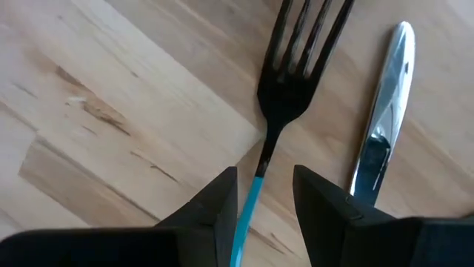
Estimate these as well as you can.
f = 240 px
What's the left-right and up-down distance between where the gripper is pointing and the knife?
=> right: 2.2 inches, up: 1.3 inches
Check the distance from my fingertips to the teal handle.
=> 0.9 inches
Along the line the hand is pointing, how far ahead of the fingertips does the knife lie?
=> 0.4 inches
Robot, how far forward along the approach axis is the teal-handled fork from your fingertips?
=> 0.7 inches
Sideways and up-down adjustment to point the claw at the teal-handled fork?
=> right: 0.5 inches, up: 1.5 inches
